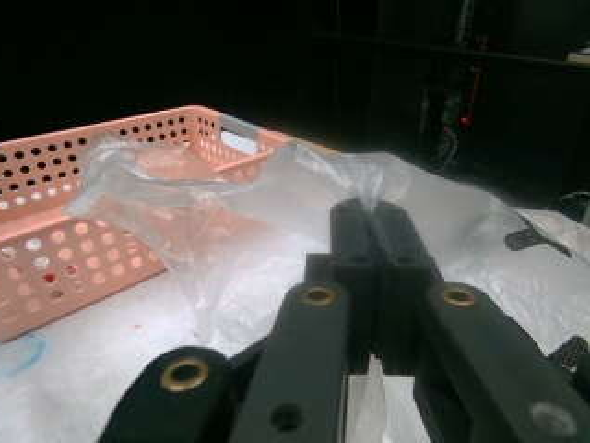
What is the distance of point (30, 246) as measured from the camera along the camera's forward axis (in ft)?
0.938

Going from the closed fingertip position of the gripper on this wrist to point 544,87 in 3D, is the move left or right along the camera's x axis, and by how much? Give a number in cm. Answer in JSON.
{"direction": "right", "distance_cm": 99.4}

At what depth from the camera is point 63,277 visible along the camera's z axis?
309 mm

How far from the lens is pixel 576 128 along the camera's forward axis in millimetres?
1438

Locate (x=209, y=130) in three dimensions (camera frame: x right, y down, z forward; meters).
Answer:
(-0.108, -0.117, 0.526)

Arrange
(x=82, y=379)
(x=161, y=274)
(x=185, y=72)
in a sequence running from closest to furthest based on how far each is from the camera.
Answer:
(x=82, y=379)
(x=161, y=274)
(x=185, y=72)

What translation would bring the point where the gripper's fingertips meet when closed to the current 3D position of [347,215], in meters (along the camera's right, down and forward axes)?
(-0.006, -0.008, -0.007)

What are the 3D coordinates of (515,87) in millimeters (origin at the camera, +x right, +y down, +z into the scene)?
(955, -580, 1645)

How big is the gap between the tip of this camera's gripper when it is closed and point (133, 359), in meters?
0.233

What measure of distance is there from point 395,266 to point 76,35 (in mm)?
1075

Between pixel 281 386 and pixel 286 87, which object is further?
pixel 286 87

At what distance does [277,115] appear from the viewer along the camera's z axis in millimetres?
1436

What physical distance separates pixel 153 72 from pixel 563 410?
118.4 centimetres

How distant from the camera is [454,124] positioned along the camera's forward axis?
1.859 meters

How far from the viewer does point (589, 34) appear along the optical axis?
1.432 m

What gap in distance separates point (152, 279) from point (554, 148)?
1702 millimetres

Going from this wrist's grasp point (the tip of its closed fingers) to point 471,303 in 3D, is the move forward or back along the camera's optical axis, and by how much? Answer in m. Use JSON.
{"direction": "back", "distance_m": 0.044}

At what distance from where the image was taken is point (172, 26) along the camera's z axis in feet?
3.539

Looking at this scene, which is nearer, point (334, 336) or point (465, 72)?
point (334, 336)

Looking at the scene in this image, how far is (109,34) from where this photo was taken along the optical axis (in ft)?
3.208

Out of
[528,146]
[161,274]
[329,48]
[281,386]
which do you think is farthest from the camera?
[528,146]

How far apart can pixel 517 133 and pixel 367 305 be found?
1.912m

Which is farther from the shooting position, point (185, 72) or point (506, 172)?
point (506, 172)

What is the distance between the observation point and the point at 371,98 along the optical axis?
1562mm

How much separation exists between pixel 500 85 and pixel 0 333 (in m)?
1.933

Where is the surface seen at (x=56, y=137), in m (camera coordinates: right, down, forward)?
(-0.257, -0.091, 0.458)

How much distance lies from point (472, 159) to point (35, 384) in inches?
78.11
